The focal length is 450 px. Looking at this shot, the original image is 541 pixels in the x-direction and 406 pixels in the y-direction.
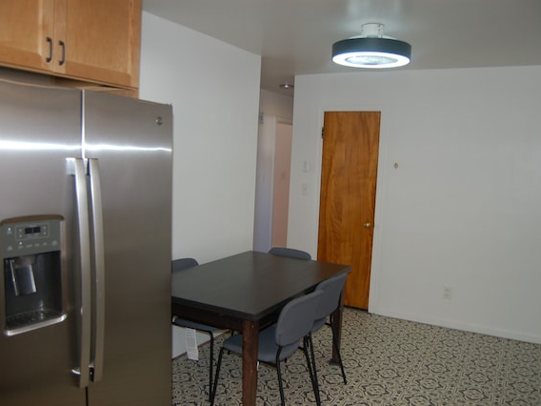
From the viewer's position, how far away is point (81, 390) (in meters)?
1.81

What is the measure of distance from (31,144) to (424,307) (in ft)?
13.0

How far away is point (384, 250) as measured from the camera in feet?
15.2

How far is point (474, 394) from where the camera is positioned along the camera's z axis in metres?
3.12

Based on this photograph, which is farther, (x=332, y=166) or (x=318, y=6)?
(x=332, y=166)

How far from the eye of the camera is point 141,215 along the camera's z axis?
2.02m

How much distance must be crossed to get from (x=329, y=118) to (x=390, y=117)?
657 mm

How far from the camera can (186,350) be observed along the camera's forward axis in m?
3.57

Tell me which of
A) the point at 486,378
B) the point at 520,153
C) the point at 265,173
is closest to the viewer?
the point at 486,378

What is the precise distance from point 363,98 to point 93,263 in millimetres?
3532

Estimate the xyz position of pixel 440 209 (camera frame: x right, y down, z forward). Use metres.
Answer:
(1.64, 0.06, 4.35)

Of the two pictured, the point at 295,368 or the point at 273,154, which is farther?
the point at 273,154

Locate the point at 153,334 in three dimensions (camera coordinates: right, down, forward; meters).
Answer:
(-0.55, 0.62, 2.16)

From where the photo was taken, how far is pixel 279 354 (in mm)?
2537

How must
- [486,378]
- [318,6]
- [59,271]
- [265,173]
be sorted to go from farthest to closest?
[265,173]
[486,378]
[318,6]
[59,271]

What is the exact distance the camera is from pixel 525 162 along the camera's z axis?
403 centimetres

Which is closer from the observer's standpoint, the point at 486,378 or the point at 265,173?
the point at 486,378

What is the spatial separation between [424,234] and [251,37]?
8.16ft

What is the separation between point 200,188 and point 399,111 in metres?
2.19

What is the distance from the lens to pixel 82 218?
1694 mm

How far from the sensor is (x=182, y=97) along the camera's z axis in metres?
3.32

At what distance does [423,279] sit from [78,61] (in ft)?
12.1

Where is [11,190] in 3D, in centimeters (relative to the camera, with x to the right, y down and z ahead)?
(-87, -4, 153)
